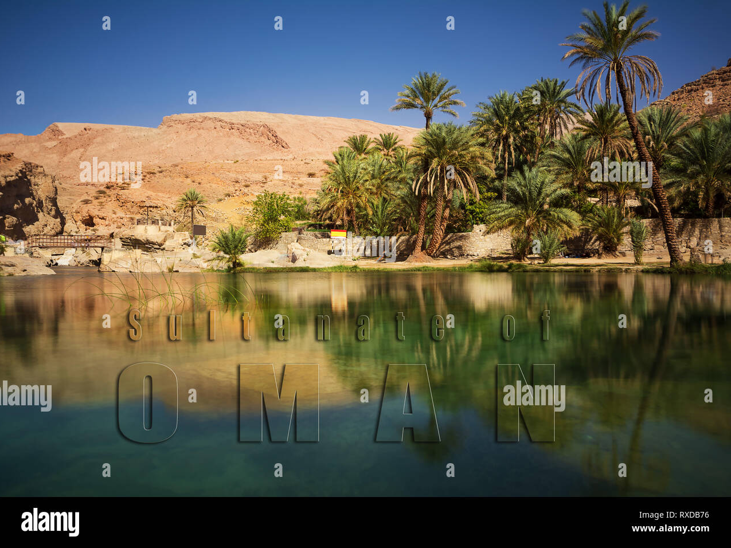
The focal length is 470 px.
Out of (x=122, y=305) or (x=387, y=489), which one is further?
(x=122, y=305)

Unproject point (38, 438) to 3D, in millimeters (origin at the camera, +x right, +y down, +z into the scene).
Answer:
(-2809, 1412, 4038)

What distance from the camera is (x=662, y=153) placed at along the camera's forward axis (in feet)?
101

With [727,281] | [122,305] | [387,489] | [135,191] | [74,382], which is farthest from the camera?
[135,191]

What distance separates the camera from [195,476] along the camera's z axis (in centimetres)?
332

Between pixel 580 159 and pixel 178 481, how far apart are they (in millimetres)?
34879

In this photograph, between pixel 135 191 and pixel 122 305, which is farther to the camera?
pixel 135 191

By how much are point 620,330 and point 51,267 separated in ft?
114

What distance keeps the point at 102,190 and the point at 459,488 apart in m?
81.0

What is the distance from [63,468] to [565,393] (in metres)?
4.63

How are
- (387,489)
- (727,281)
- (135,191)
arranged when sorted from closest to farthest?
(387,489) < (727,281) < (135,191)

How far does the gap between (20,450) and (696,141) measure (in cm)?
3401

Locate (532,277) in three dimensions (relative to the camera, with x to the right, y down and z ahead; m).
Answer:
(7.91, 0.15, 22.19)

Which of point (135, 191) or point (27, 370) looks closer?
point (27, 370)

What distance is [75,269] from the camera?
108ft

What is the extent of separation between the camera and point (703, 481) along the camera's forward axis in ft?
10.5

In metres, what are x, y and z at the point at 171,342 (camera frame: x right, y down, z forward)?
(-3.21, 1.13, 7.78)

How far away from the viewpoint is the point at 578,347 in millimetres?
7267

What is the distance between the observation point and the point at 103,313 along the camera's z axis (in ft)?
36.7

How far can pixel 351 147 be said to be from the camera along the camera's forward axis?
157 ft

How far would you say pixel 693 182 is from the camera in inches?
1104

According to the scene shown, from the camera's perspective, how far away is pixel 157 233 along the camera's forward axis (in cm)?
3421

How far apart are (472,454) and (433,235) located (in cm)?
3012
